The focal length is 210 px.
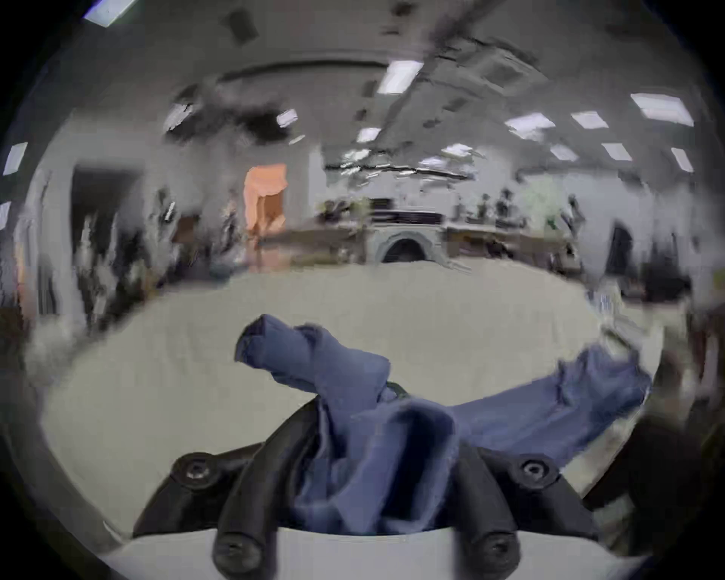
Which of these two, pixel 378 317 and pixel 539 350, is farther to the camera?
pixel 378 317

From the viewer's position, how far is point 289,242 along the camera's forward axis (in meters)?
1.486

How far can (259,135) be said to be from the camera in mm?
4184

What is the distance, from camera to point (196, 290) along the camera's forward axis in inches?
29.69

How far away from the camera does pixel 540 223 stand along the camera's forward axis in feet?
11.354

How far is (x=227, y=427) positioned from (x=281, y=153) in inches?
266.58

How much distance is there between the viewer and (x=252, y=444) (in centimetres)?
20.5

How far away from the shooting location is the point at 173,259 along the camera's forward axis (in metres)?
2.509

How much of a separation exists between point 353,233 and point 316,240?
0.896 ft

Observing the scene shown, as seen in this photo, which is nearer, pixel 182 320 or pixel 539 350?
pixel 539 350

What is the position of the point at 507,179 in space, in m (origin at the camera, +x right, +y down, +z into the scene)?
(4.618, -3.570, 5.277)

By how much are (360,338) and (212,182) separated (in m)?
6.382

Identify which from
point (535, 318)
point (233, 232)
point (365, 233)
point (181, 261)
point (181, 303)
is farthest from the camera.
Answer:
point (233, 232)

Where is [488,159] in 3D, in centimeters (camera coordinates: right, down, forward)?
(383.2, -398.5, 503.9)

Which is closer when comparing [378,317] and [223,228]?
[378,317]

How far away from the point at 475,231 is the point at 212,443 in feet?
5.998

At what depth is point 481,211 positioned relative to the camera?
4.821m

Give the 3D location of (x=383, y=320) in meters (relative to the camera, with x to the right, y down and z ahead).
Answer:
(0.049, 0.073, 0.522)

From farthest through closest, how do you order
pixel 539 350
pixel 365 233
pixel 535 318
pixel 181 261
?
1. pixel 181 261
2. pixel 365 233
3. pixel 535 318
4. pixel 539 350

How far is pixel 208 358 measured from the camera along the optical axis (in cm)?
35.5

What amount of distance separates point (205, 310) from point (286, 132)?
6.314 meters

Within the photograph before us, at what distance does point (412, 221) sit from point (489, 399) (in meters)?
1.367

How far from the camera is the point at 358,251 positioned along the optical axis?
1.618 m
